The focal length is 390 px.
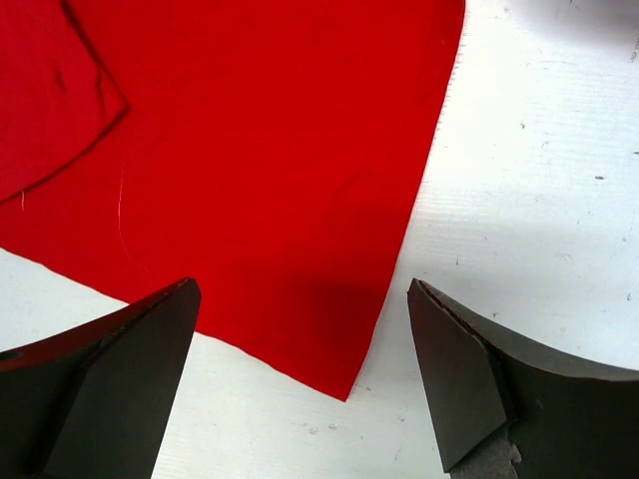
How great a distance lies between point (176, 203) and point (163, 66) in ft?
0.287

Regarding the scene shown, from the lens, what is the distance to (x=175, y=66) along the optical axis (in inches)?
9.67

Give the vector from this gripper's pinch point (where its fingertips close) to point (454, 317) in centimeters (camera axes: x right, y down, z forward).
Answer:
(4.2, 0.3, -4.5)

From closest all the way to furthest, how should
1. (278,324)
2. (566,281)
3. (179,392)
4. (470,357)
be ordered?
(470,357) < (566,281) < (278,324) < (179,392)

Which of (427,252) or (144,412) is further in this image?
(427,252)

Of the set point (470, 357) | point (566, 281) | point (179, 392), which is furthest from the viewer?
point (179, 392)

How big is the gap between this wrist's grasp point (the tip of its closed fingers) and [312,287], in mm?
114

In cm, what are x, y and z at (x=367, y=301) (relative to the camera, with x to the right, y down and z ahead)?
(3.2, 3.7, 25.8)

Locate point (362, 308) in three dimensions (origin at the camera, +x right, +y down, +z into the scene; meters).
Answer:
(0.029, 0.042, 0.260)

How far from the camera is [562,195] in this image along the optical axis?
22.3 centimetres

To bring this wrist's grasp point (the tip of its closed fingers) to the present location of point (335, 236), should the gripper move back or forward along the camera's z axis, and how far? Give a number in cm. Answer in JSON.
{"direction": "forward", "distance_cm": 10.4}

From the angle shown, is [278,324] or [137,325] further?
[278,324]

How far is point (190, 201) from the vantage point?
0.266 metres

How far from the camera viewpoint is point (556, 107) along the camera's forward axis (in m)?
0.215

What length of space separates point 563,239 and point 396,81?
135 mm

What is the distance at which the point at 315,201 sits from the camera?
0.251m

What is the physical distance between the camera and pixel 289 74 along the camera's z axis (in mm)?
235

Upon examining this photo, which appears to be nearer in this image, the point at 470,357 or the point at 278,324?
the point at 470,357

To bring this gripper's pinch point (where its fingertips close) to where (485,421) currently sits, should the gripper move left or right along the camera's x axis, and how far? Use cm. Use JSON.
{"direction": "right", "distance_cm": 4.2}

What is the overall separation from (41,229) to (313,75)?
0.232 meters

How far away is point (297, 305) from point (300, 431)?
0.099 meters

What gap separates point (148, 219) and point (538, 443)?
26.7 centimetres

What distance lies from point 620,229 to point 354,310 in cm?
16.3

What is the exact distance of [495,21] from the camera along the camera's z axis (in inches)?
8.31

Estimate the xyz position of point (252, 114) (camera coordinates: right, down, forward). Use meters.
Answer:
(-0.042, -0.082, 0.244)

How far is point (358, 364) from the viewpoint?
0.881 ft

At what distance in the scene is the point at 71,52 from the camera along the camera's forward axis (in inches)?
10.15
